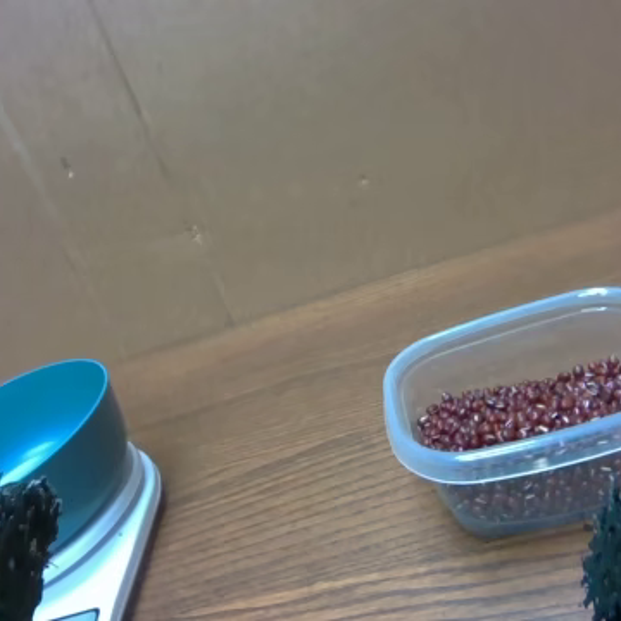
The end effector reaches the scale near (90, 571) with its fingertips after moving 14.8 centimeters to the left, 21.8 centimeters down and 17.0 centimeters forward.
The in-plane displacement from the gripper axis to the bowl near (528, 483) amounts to 9.1 centimeters to the right and 11.1 centimeters down.
